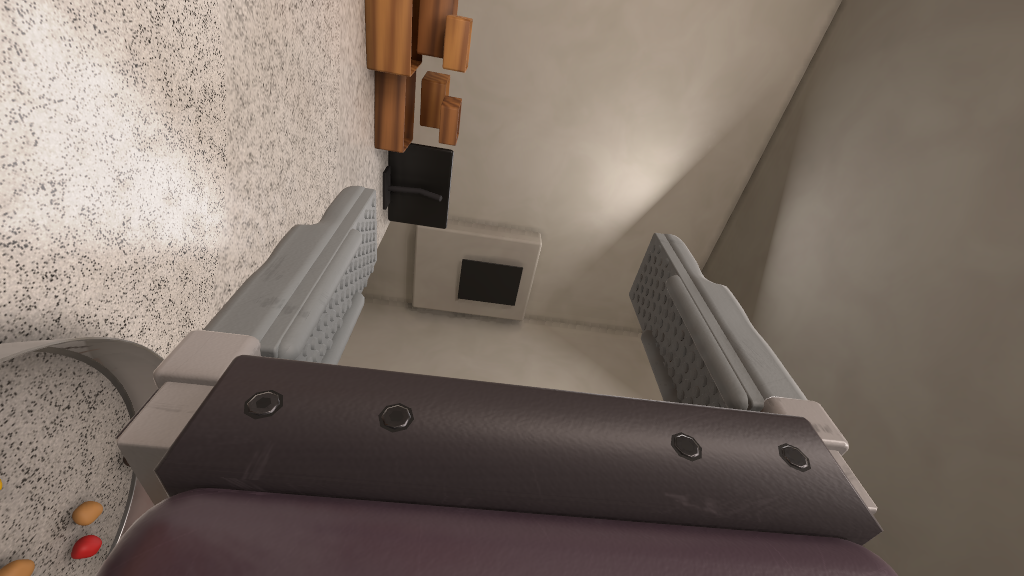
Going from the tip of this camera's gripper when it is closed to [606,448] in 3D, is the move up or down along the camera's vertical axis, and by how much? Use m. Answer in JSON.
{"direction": "down", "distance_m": 0.038}

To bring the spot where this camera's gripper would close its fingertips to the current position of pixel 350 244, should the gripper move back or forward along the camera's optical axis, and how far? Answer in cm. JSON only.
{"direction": "back", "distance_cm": 4.1}

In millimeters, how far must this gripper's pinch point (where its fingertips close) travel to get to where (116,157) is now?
524

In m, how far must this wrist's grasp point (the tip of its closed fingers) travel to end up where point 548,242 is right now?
2.917

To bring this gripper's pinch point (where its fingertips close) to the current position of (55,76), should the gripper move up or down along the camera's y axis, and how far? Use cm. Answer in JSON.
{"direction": "up", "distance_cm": 17.0}

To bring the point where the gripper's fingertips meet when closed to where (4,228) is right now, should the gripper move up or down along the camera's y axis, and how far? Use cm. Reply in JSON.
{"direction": "up", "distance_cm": 3.4}

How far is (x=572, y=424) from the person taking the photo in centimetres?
6.4

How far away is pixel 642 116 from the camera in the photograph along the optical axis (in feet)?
8.342

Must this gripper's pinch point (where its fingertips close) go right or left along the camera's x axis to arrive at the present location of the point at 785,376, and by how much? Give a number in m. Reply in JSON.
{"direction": "right", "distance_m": 0.062}

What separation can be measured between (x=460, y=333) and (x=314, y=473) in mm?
3158

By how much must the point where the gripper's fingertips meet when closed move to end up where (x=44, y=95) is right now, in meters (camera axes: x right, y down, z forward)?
(-0.402, -0.151, 0.215)

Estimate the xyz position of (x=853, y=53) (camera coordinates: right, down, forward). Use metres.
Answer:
(1.675, -1.150, 2.097)

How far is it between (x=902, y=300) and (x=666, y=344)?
2.181m

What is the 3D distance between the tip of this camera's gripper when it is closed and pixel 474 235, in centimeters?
271.5

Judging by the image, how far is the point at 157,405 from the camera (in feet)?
0.218

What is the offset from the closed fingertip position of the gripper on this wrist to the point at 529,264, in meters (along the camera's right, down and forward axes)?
(0.121, -0.148, 2.819)

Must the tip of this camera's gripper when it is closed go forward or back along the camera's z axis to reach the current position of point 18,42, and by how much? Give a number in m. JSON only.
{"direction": "forward", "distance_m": 0.190}

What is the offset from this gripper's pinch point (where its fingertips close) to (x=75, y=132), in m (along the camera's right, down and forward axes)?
(-0.409, -0.130, 0.247)

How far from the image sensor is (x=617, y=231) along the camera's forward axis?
2.995 m

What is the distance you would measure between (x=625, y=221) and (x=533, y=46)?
1251 mm
